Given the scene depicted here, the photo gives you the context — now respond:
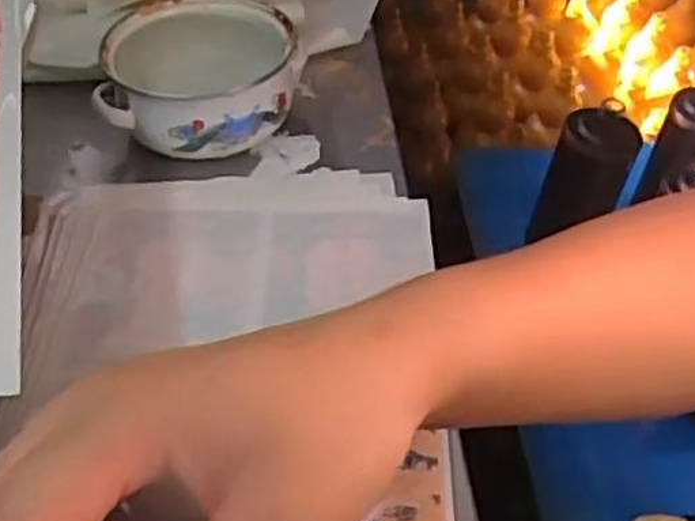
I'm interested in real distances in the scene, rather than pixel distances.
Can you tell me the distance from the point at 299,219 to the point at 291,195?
0.102ft

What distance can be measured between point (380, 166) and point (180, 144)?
0.457 feet

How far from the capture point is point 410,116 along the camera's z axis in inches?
53.36

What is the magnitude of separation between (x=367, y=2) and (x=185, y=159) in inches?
10.17

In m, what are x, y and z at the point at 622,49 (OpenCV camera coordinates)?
(0.460, -0.354, 1.474)

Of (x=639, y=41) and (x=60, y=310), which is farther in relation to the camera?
(x=639, y=41)

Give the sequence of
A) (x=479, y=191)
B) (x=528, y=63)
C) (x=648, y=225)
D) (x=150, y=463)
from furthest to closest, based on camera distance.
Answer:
1. (x=528, y=63)
2. (x=479, y=191)
3. (x=648, y=225)
4. (x=150, y=463)

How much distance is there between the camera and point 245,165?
611 millimetres

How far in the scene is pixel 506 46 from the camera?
4.924 ft

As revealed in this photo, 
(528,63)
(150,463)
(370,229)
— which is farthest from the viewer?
(528,63)

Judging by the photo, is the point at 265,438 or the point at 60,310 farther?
the point at 60,310

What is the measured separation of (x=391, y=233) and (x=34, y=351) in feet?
0.740

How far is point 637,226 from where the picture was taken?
38.1 cm

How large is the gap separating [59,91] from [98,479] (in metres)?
0.543

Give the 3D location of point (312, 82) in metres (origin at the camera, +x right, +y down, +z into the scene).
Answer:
(-0.028, -0.141, 0.686)

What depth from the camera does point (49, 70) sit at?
0.662m

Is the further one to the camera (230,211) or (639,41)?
(639,41)

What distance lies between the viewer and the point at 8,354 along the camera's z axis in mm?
327

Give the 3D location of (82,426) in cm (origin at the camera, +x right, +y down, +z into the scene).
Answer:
(-6.4, 4.0, 20.8)

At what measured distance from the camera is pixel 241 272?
1.729ft

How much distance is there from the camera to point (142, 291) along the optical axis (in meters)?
0.521

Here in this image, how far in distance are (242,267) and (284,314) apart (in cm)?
4.0

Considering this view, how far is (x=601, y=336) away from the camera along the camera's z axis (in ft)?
1.033
